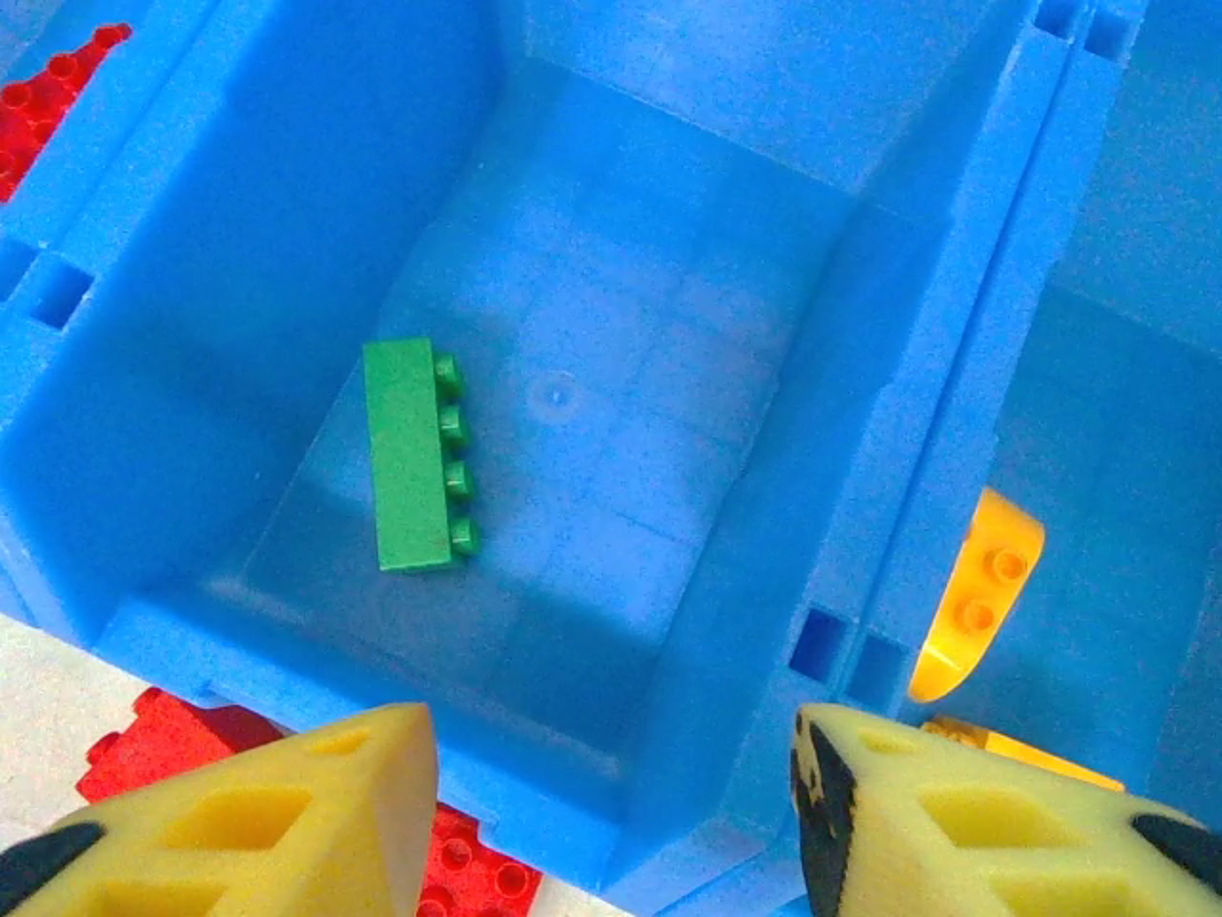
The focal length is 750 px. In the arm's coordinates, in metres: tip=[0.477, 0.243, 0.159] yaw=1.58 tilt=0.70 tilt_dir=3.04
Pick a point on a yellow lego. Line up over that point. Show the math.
Yellow lego: at (1003, 543)
Going straight down, the gripper lands at: (572, 685)
Error right in the picture ≈ 0.112 m
Error up in the picture ≈ 0.037 m
Picture right, in the arm's axes = (cos(yaw), sin(yaw)) = (cos(1.58), sin(1.58)) = (-0.009, 1.000)
Picture up, in the arm's axes = (-sin(yaw), cos(yaw)) = (-1.000, -0.009)
Move = error right · picture right + error up · picture up = 0.112 · (-0.009, 1.000) + 0.037 · (-1.000, -0.009) = (-0.038, 0.112) m
New position = tip + move = (0.477, 0.243) + (-0.038, 0.112) = (0.439, 0.355) m
Length of the move = √((-0.038)² + 0.112²) = 0.118 m
Already lined up (within 0.02 m)? 0.118 ≥ 0.02, so no
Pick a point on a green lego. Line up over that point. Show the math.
Green lego: at (413, 383)
Going straight down, the gripper lands at: (572, 685)
Error right in the picture ≈ -0.045 m
Error up in the picture ≈ 0.082 m
Picture right, in the arm's axes = (cos(yaw), sin(yaw)) = (cos(1.58), sin(1.58)) = (-0.009, 1.000)
Picture up, in the arm's axes = (-sin(yaw), cos(yaw)) = (-1.000, -0.009)
Move = error right · picture right + error up · picture up = -0.045 · (-0.009, 1.000) + 0.082 · (-1.000, -0.009) = (-0.082, -0.046) m
New position = tip + move = (0.477, 0.243) + (-0.082, -0.046) = (0.395, 0.197) m
Length of the move = √((-0.082)² + (-0.046)²) = 0.094 m
Already lined up (within 0.02 m)? 0.094 ≥ 0.02, so no
